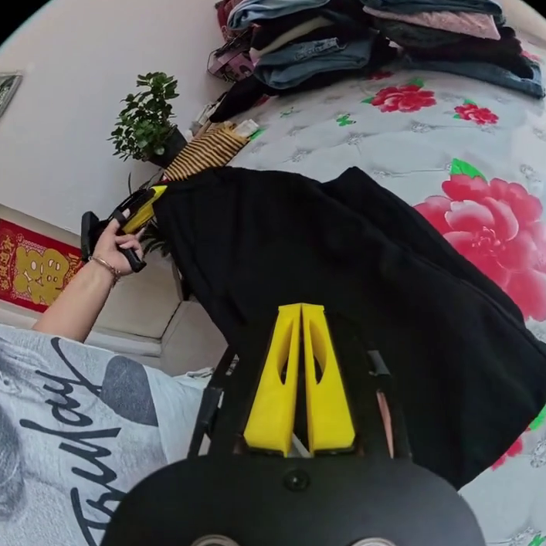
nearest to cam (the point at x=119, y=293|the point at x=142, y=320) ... point at x=119, y=293
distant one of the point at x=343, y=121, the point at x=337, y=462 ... point at x=343, y=121
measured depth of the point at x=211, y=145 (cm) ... 61
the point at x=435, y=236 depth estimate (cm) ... 18
